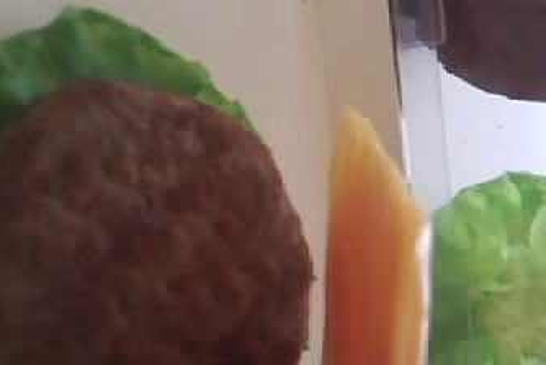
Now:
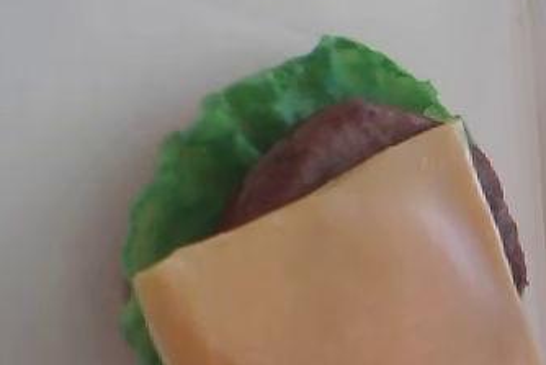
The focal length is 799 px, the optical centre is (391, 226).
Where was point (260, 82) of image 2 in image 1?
out of view
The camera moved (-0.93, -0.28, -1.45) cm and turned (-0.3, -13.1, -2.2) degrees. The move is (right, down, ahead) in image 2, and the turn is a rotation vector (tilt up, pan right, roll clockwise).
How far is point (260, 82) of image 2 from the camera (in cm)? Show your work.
In image 1: out of view, so can't triangulate
Depth ≈ 17.6 cm
